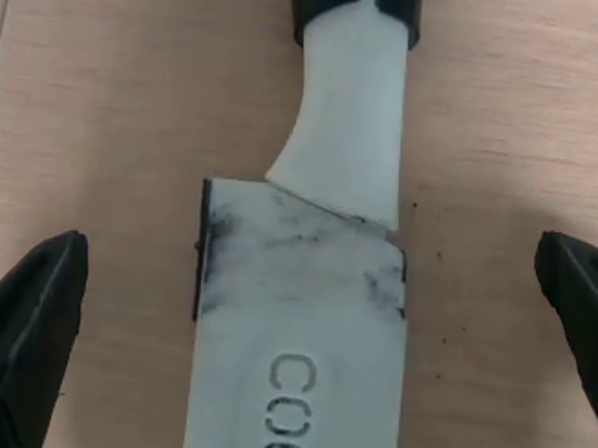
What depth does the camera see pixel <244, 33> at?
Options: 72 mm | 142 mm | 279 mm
142 mm
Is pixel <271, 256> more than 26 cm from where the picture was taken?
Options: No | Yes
No
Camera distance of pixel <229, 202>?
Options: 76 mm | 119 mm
119 mm
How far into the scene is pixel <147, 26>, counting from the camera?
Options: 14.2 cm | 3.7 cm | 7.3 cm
14.2 cm
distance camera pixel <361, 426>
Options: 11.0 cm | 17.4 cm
11.0 cm
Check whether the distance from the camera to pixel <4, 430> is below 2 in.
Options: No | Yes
No
